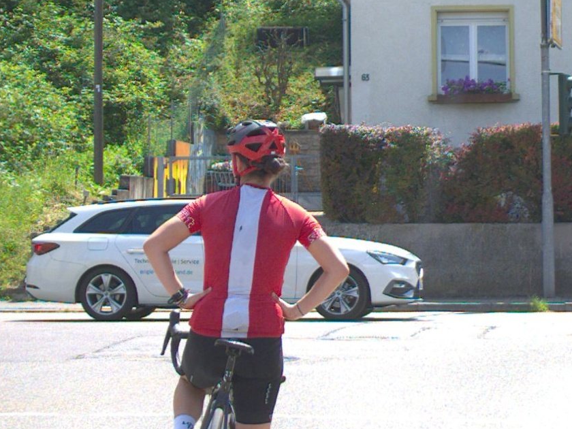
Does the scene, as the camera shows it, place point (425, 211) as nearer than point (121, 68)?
Yes

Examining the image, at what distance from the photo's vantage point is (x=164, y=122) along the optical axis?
53318mm

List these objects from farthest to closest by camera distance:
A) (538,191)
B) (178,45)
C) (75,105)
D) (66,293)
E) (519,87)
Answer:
(178,45), (75,105), (519,87), (538,191), (66,293)

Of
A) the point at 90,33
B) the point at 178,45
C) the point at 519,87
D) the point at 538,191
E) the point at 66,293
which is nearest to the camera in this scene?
the point at 66,293

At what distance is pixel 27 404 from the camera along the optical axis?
1558 cm

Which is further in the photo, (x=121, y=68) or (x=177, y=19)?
(x=177, y=19)

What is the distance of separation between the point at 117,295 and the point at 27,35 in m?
27.5

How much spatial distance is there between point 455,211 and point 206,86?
26156 mm

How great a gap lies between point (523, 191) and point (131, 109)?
750 inches

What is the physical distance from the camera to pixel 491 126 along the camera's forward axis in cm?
3891

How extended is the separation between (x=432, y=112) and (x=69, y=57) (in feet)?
48.8

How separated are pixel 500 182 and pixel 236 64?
24.6 m

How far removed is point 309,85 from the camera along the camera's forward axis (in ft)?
189

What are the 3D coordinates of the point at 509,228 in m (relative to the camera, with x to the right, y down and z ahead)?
(3.23, 0.20, 33.63)

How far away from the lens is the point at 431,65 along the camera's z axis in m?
39.0

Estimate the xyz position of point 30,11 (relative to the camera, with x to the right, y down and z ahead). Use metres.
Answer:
(-6.37, -5.01, 58.16)

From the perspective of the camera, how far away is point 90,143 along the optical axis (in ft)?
161

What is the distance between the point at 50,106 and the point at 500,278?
37.8 feet

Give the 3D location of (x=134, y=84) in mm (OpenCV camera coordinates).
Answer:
(-3345, -2846, 51446)

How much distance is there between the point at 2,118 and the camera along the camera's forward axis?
4005cm

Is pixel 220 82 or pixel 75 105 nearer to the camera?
pixel 75 105

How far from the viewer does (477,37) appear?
39505mm

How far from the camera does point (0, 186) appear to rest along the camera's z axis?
3728 cm
